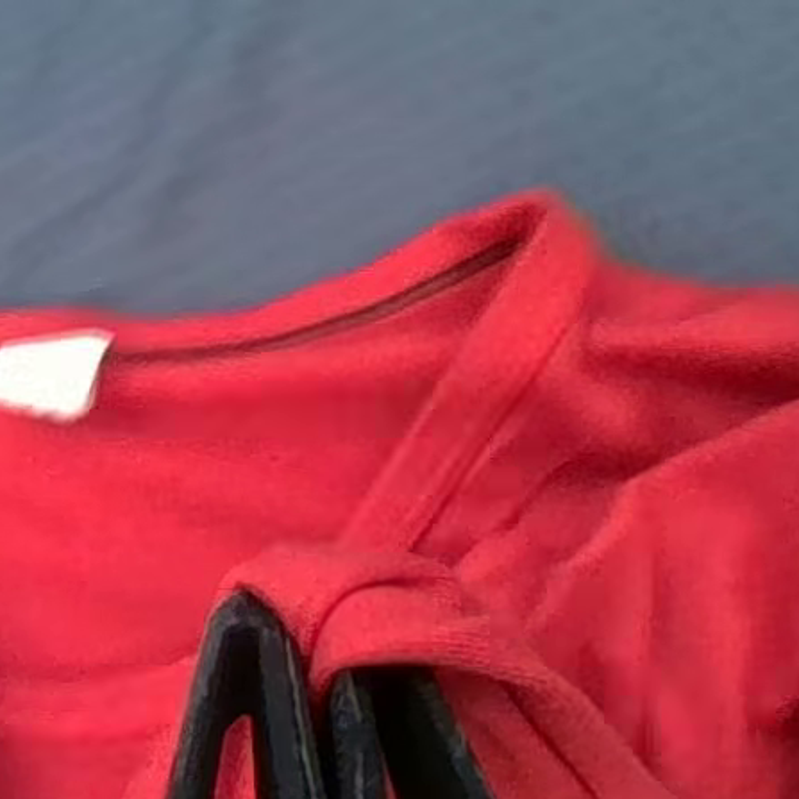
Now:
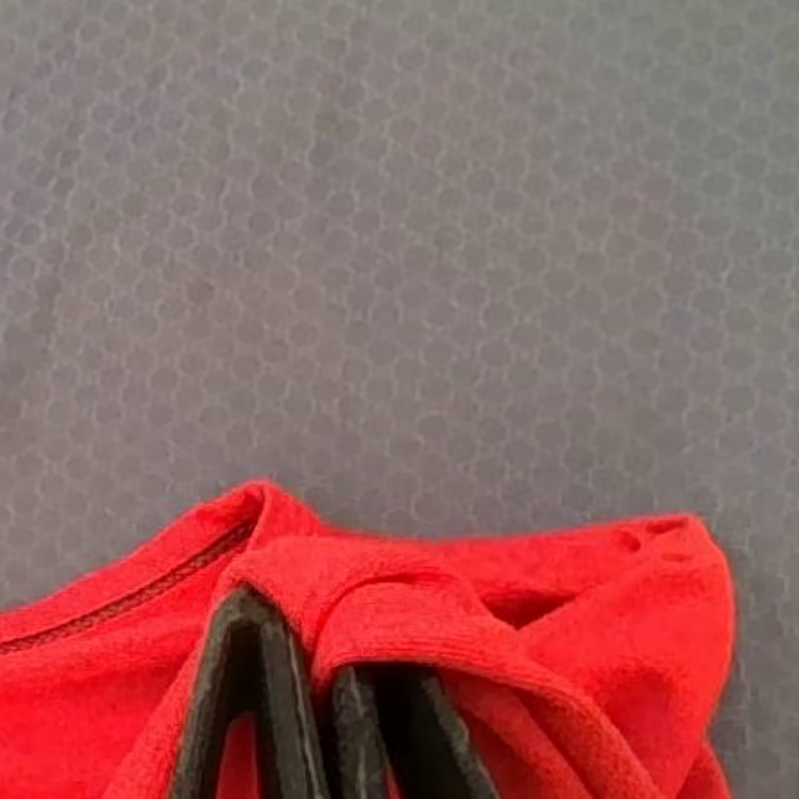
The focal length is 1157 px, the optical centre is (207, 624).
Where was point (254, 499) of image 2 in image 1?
[520, 217]
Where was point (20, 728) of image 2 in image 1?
[230, 438]
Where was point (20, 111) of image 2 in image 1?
out of view
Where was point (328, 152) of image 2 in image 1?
out of view
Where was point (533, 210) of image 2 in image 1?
out of view
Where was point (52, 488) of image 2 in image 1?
[294, 179]
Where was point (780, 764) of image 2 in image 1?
out of view
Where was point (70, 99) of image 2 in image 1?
out of view
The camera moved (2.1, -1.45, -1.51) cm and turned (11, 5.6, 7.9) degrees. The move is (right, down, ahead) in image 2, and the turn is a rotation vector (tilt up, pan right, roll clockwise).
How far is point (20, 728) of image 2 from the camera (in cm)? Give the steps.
Match in image 1: (230, 438)
Lens distortion: small
With the camera's turn undone = (230, 438) rotated by (-11, -5.6, -7.9) degrees = (107, 667)
Disparity in x = 107 − 20 = 87 px
Pixels from centre = 107 − 207 = -100 px
Depth = (focal length × move right − pixels from centre × move ahead) / disparity = (1157 × 2.1 − (-100) × (-1.51)) / 87 = (2429.7 − 151) / 87 = 2278.7 / 87 = 26.2 cm
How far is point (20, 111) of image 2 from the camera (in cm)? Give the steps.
Match in image 1: out of view, so can't triangulate
Depth ≈ 30.1 cm
